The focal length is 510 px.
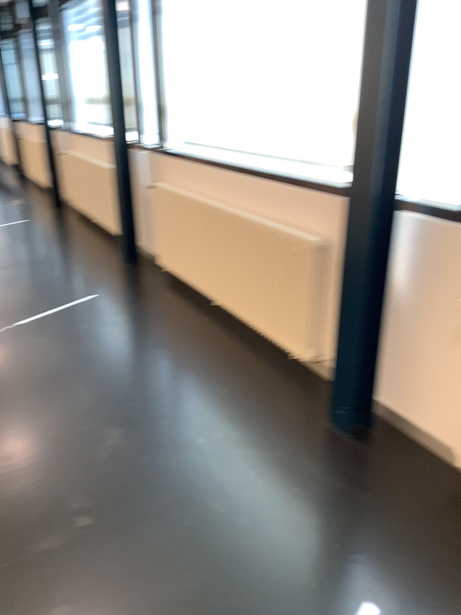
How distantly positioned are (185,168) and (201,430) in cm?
209

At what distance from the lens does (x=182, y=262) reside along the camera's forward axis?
3912 millimetres

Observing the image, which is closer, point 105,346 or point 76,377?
point 76,377

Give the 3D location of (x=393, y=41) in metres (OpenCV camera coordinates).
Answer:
(0.63, -1.00, 1.95)

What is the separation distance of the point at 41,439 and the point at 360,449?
5.10 ft

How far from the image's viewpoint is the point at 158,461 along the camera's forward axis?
92.7 inches

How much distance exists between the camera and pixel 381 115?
207 cm

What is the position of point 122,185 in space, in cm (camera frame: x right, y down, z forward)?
(-100, -108, 475)

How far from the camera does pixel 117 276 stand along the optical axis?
4.68 meters

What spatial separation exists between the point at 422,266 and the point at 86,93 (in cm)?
390

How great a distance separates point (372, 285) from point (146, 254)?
2.57 m

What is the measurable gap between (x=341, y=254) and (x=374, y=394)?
78 cm

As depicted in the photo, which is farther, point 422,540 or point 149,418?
point 149,418

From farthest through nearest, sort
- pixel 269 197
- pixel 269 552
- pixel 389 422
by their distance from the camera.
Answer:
pixel 269 197 → pixel 389 422 → pixel 269 552

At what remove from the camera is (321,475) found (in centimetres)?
226

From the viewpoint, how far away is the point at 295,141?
219cm

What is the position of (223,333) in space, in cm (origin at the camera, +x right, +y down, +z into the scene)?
(-4, 24, 362)

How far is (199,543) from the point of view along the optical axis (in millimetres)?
1913

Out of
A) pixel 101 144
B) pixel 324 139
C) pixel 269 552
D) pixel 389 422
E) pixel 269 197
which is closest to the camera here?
pixel 269 552

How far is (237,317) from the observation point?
132 inches

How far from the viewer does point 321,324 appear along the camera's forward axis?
2.36m

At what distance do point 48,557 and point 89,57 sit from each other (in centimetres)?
422

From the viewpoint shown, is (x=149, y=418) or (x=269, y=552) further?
(x=149, y=418)
